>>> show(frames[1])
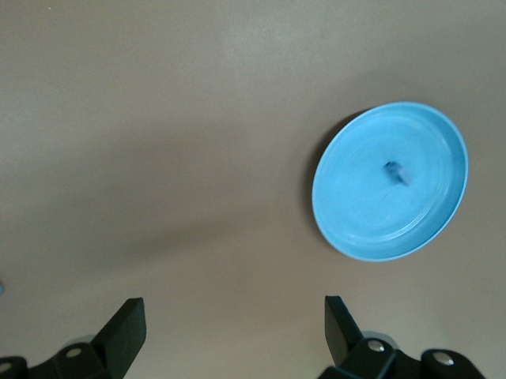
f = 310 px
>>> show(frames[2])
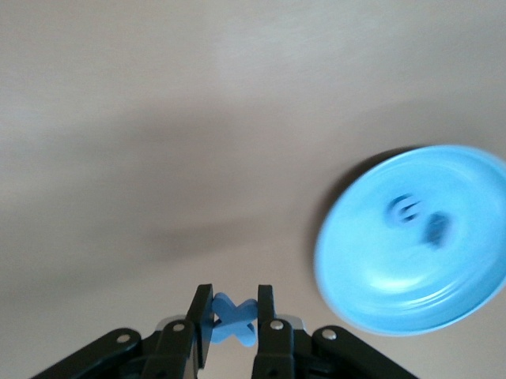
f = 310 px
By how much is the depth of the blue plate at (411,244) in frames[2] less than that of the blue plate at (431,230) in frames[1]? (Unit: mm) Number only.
91
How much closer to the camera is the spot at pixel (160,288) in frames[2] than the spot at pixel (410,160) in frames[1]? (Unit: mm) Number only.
68
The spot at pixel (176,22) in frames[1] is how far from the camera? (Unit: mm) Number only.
301
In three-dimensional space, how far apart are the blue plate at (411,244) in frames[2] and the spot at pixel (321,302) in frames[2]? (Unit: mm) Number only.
108
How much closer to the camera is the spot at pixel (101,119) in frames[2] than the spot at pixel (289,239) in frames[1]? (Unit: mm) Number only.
139
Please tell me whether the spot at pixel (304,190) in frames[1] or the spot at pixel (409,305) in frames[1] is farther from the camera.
spot at pixel (409,305) in frames[1]
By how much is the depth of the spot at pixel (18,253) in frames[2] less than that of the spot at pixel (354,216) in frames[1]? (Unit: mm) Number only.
102
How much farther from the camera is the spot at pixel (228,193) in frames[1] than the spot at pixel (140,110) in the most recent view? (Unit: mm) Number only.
110
